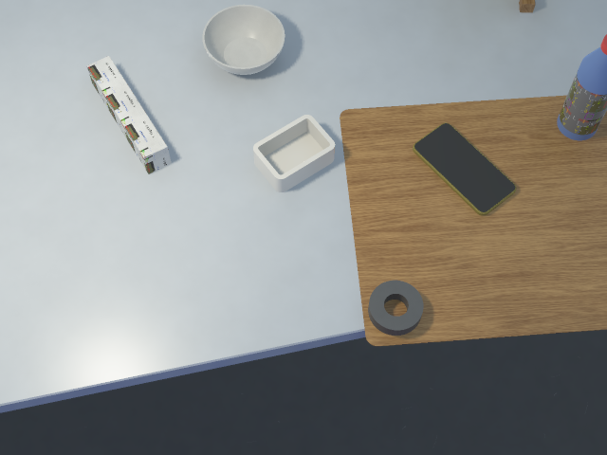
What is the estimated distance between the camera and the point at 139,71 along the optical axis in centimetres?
139.7

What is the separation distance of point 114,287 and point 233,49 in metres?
0.42

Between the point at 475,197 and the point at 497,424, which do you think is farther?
the point at 497,424

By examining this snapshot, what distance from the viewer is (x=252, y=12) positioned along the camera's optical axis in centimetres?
140.6

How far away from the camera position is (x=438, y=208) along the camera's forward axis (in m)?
1.28

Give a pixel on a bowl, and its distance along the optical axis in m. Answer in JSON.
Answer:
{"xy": [244, 39], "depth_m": 1.421}

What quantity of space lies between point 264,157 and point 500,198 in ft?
1.09

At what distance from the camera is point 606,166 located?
4.326 ft

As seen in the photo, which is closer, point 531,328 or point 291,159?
point 531,328

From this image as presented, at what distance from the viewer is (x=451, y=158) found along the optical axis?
1314mm

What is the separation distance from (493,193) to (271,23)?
42.4cm

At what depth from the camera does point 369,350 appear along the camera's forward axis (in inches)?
86.28

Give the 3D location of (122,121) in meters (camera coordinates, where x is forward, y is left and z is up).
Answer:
(1.300, 0.254, 0.149)

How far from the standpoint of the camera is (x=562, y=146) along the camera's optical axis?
1.33 m

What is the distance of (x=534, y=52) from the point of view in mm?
1417

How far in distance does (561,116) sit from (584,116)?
0.05 meters

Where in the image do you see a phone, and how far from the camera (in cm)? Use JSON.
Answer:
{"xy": [464, 169], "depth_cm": 130.6}

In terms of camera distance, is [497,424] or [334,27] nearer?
[334,27]

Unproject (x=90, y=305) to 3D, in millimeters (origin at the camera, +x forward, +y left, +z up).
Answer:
(1215, 280, -103)
